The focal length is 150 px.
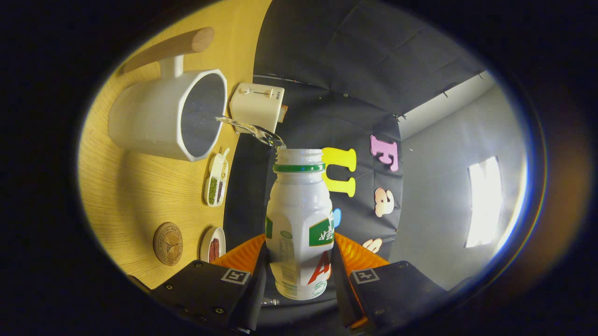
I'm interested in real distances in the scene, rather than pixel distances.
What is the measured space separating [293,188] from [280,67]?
1.14 metres

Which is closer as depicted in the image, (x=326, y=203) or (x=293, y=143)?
(x=326, y=203)

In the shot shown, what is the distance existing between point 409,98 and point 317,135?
1027 mm

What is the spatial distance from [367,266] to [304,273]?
49 millimetres

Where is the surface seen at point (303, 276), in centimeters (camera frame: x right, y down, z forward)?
(0.0, 9.3, 9.5)

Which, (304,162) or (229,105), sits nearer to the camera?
(304,162)

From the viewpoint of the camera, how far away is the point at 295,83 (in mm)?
1017

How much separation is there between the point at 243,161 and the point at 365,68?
1.11 meters

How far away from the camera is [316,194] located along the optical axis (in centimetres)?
9.8

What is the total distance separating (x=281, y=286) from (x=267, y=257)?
4.7 cm

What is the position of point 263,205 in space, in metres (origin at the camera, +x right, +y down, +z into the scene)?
(-0.213, 0.200, 0.799)

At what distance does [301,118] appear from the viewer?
0.99 metres

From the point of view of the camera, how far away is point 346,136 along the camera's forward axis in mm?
1082

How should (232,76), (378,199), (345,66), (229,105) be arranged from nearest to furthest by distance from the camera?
(232,76) < (229,105) < (345,66) < (378,199)

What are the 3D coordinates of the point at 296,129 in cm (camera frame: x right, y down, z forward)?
(-4.2, -33.2, 95.8)

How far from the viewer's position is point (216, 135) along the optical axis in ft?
0.50

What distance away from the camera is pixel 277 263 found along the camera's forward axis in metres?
0.10

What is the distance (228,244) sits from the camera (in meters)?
0.69

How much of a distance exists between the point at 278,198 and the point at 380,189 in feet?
3.86

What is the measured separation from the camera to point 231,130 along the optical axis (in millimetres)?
623

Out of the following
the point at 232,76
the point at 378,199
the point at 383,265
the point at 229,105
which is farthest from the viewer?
the point at 378,199

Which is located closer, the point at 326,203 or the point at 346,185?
the point at 326,203

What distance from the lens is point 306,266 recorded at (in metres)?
0.09
